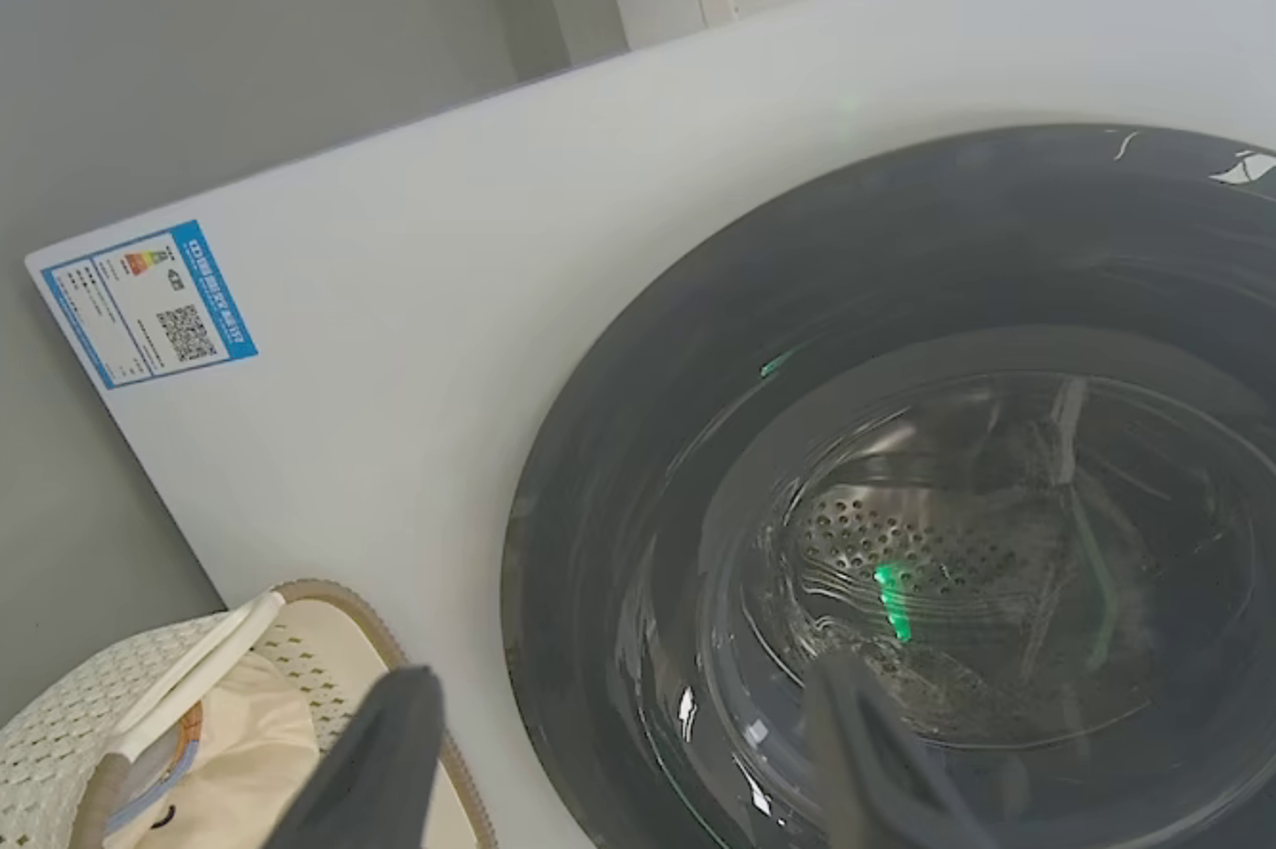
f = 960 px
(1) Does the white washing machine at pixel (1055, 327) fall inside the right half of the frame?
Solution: yes
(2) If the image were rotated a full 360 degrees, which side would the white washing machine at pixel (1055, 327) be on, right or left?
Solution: right
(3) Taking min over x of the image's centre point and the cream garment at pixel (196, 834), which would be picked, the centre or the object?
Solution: the object
